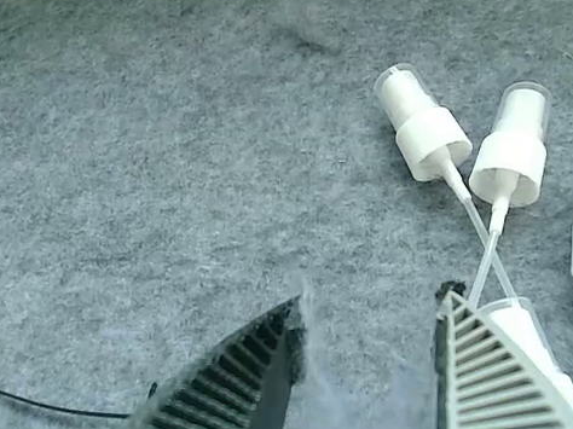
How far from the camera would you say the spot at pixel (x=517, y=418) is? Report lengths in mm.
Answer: 85 millimeters.
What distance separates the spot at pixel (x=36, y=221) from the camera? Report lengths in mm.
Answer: 242 millimeters.
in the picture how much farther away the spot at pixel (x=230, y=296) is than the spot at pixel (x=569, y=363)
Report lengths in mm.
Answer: 41 millimeters.
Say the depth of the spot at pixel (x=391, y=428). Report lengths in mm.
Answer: 163 millimeters.
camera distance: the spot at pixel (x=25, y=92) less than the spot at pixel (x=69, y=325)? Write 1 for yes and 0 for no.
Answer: 0
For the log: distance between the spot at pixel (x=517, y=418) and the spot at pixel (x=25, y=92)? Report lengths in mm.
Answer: 277 millimeters.
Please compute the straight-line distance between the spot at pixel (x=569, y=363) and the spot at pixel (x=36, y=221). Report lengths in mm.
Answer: 213 millimeters.
